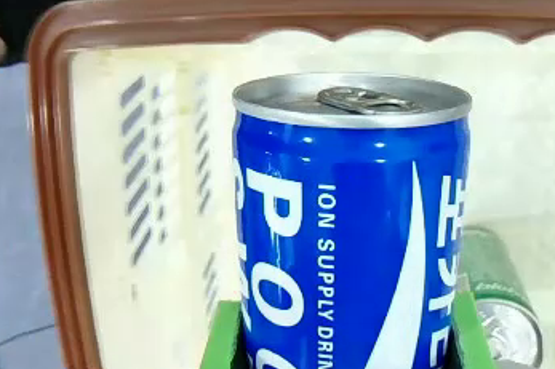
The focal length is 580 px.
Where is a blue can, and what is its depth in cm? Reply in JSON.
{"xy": [351, 162], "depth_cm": 10.3}
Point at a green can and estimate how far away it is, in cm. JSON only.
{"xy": [511, 323], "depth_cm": 24.3}
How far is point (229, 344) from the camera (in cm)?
12.5
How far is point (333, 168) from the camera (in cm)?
10.3
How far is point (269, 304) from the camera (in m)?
0.117
